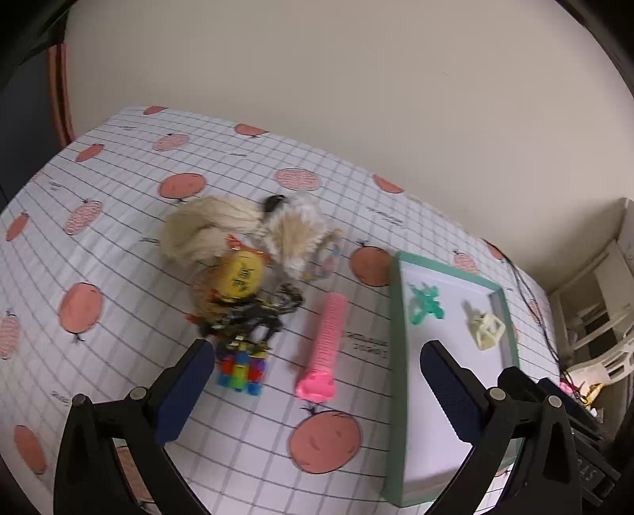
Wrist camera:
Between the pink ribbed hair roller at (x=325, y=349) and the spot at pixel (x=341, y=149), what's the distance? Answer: 16.5 in
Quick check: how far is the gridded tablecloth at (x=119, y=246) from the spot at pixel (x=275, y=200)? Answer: 8.1 in
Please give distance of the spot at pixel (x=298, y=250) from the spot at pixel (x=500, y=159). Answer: 18.6 in
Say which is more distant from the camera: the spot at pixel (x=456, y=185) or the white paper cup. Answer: This photo doesn't show any white paper cup.
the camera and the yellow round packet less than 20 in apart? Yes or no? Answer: yes
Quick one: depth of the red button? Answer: I can't answer that: there isn't a red button in the photo.
